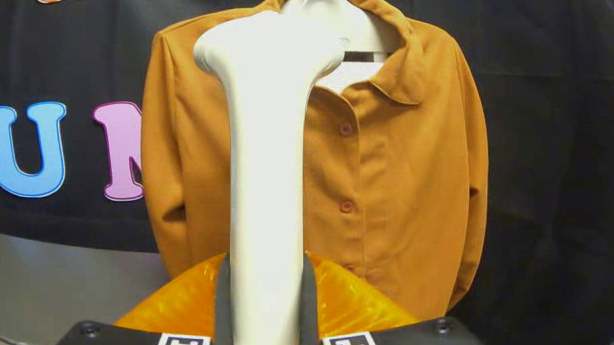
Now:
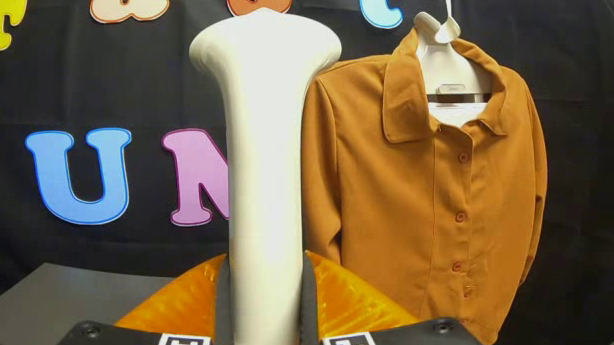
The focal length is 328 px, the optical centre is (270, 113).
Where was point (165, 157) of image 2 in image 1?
[96, 130]
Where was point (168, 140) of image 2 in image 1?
[99, 113]
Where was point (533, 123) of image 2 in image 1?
[467, 95]
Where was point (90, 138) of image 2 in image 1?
[30, 112]
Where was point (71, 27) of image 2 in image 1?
[17, 9]
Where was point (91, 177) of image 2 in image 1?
[32, 150]
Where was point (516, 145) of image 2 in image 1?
[434, 119]
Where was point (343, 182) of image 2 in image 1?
[181, 148]
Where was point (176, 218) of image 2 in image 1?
[109, 192]
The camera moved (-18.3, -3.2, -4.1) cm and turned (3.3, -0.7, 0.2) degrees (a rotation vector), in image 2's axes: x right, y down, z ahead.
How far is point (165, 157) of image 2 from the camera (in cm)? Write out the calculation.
Same point in image 1: (96, 130)
Lens distortion: too large to triangulate
Estimated depth ≈ 86.4 cm
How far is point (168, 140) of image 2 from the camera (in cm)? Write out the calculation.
Same point in image 1: (99, 113)
Lens distortion: too large to triangulate
Estimated depth ≈ 86.8 cm
